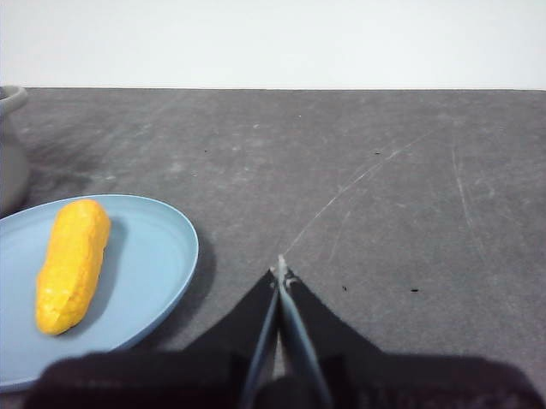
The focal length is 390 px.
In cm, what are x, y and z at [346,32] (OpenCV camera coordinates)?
(12.7, -29.6, 66.5)

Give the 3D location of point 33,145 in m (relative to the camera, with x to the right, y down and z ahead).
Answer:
(-0.329, -0.082, 0.539)

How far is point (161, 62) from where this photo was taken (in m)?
0.730

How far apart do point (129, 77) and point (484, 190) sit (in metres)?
0.650

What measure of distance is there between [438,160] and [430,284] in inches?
8.73

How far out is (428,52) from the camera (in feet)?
2.190

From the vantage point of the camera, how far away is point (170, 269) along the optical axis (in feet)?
1.019

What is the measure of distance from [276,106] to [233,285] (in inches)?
16.65

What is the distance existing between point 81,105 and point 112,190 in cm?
33.1

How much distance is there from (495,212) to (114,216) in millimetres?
362

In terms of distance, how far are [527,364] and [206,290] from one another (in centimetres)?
21.8

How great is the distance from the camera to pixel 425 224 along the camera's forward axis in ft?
1.170

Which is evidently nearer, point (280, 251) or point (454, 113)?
point (280, 251)

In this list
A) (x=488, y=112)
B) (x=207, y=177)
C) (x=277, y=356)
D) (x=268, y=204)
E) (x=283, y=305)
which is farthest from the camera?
(x=488, y=112)

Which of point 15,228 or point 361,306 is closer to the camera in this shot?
point 361,306

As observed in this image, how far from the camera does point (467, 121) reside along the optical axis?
22.49 inches

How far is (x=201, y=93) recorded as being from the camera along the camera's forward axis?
2.368ft

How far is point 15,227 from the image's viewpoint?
34.1cm

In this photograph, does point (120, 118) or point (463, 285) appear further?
point (120, 118)

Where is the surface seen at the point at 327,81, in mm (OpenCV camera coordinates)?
(102, -229, 716)

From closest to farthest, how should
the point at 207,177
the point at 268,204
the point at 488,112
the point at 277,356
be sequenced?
the point at 277,356 → the point at 268,204 → the point at 207,177 → the point at 488,112

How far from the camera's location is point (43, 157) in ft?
1.650

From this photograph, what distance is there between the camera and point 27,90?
768mm
